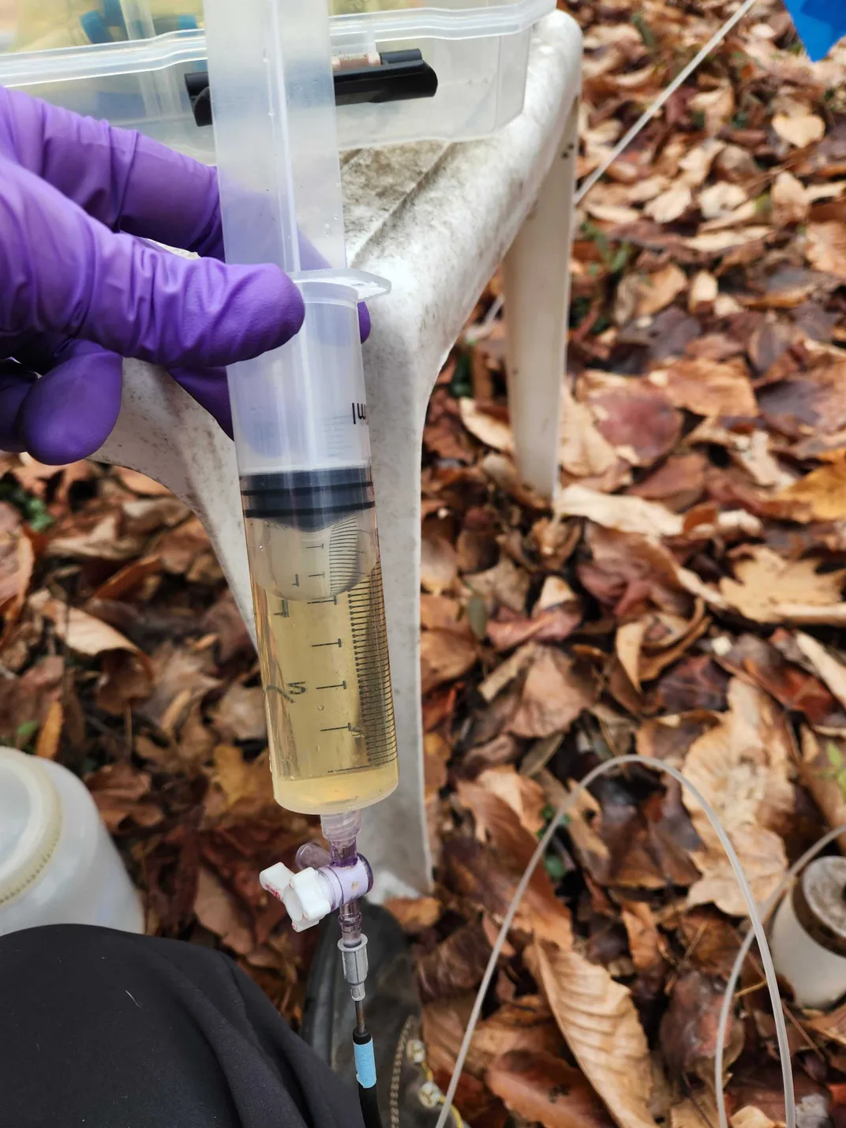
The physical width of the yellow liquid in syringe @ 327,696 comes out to 3 centimetres.
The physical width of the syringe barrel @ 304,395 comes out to 3 centimetres.
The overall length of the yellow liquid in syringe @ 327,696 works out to 7 centimetres.
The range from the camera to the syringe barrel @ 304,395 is 21 centimetres.
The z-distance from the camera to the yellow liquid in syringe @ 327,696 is 22 centimetres.
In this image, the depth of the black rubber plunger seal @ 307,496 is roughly 22 centimetres.
